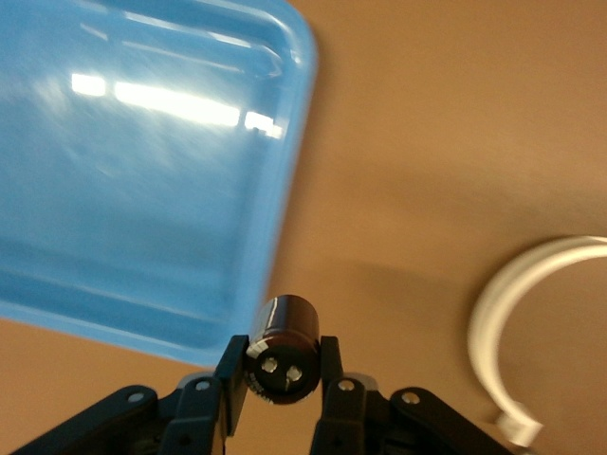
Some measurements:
Compute the norm of the vector from the capacitor at (285, 327) to the blue tray at (143, 190). Roughly is fine.
20cm
Who's farther from the camera here, the blue tray at (143, 190) or the capacitor at (285, 327)?
the blue tray
How far away from the viewer does the surface at (80, 291) sit? Roughly is fine.
31cm
From the camera, how far is the surface at (154, 39)? Roughly is fine.
26cm
The surface at (6, 182) — depth? Roughly is fine.
29cm
Is the surface at (461, 177) less than 40cm from the camera?
yes
